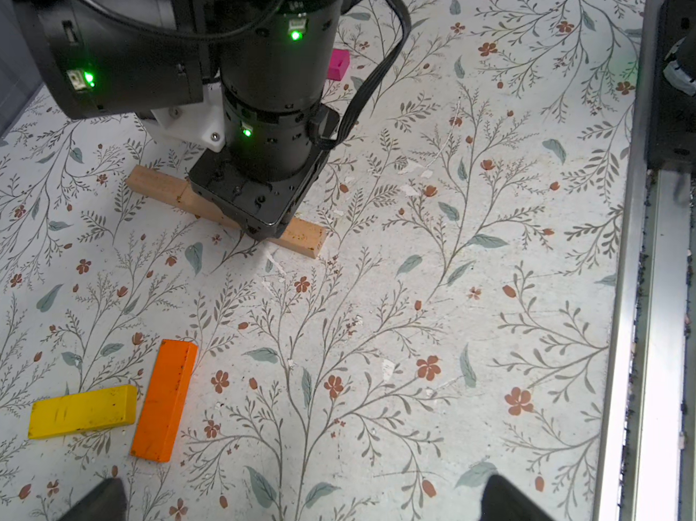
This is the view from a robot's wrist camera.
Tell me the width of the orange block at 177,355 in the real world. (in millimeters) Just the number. 32
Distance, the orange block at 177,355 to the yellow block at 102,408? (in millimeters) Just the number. 73
